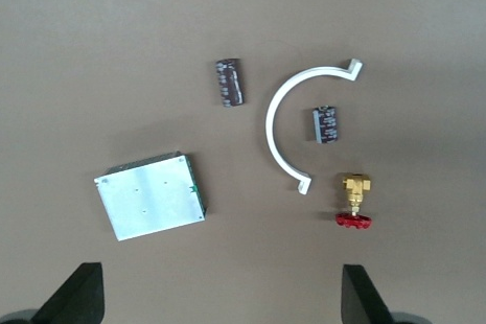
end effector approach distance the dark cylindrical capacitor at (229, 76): 38 cm
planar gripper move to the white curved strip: right by 15 cm, up by 11 cm
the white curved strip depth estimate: 53 cm
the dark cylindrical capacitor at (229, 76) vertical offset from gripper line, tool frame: up by 10 cm
